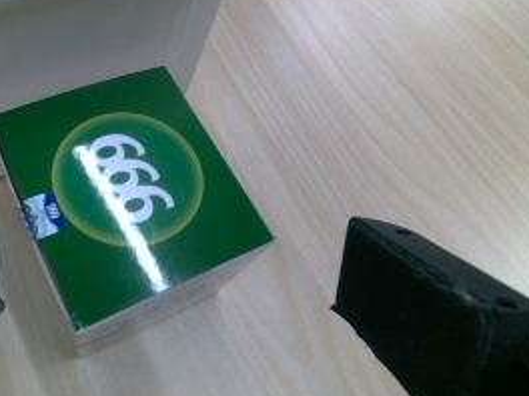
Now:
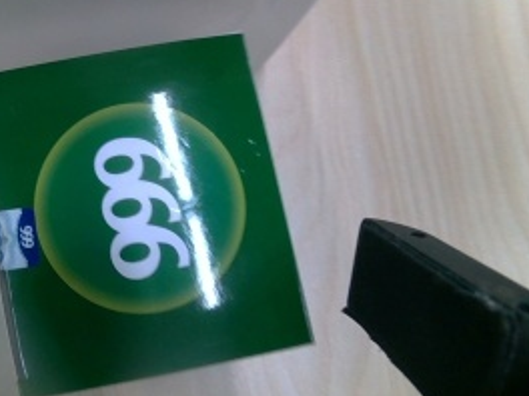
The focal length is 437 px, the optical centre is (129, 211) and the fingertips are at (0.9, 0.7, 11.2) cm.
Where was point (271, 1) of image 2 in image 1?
[175, 48]
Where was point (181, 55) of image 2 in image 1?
[132, 81]
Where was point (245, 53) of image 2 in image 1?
[171, 77]
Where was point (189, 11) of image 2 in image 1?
[129, 61]
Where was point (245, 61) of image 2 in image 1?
[173, 82]
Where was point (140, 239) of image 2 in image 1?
[136, 195]
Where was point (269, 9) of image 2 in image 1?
[175, 53]
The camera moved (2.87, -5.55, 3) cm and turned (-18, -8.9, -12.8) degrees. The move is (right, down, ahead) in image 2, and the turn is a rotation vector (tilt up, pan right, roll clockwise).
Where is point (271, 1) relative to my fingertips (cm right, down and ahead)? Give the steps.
In image 1: (175, 48)
Lens distortion: small
Without the rotation = (175, 48) rotated by (18, 8.9, 12.8) degrees = (323, -118)
Parallax in y = -118 - 1 = -119 px
Pixels from centre = -118 - 211 = -329 px
Depth = (focal length × move down - pixels from centre × move ahead) / parallax = (437 × (-5.55) - (-329) × 3) / (-119) = (-2425.35 - (-987)) / (-119) = -1438.35 / (-119) = 12.1 cm
Right of the camera = (x - centre x) × depth / focal length = (271 - 129) × 12.1 / 437 = 3.9 cm
Down from the camera = (y - centre y) × depth / focal length = (1 - 211) × 12.1 / 437 = -5.8 cm
Offset = (right, down, depth) - fingertips = (3.9, -5.8, 12.1) - (0.9, 0.7, 11.2) = (3.0, -6.5, 0.9) cm
Between the fingers? no
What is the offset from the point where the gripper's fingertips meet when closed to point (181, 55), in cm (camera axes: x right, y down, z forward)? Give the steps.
In image 1: (132, 81)
Lens distortion: small
Without the rotation = (132, 81) rotated by (18, 8.9, 12.8) degrees = (258, -80)
Parallax in y = -80 - 55 = -135 px
Pixels from centre = -80 - 211 = -291 px
Depth = (focal length × move down - pixels from centre × move ahead) / parallax = (437 × (-5.55) - (-291) × 3) / (-135) = (-2425.35 - (-873)) / (-135) = -1552.35 / (-135) = 11.5 cm
Right of the camera = (x - centre x) × depth / focal length = (181 - 129) × 11.5 / 437 = 1.4 cm
Down from the camera = (y - centre y) × depth / focal length = (55 - 211) × 11.5 / 437 = -4.1 cm
Offset = (right, down, depth) - fingertips = (1.4, -4.1, 11.5) - (0.9, 0.7, 11.2) = (0.5, -4.8, 0.3) cm
Between the fingers? no
